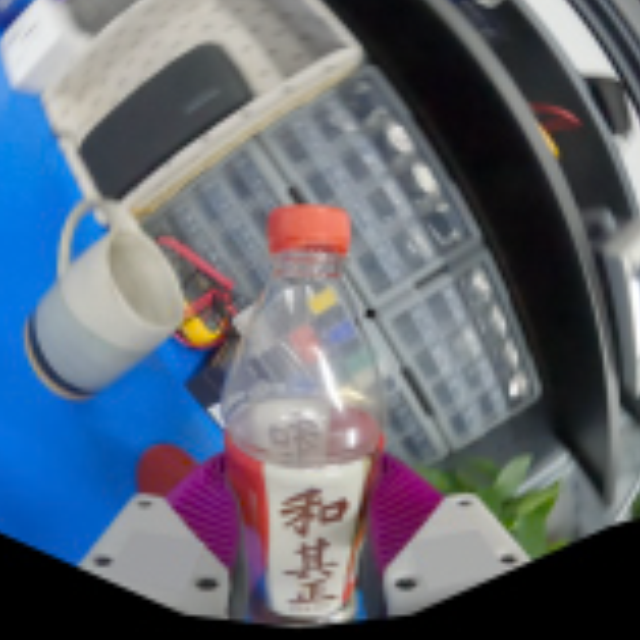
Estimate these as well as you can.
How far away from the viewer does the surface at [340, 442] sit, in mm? Approx. 97 millimeters
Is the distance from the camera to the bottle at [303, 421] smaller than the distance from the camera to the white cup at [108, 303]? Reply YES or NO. YES
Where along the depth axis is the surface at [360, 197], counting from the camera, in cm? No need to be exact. Approx. 43 centimeters
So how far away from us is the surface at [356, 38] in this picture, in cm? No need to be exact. Approx. 48 centimeters
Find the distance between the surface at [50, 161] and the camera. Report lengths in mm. Approx. 288 millimeters
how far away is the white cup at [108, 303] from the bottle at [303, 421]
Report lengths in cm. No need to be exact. Approx. 14 centimeters
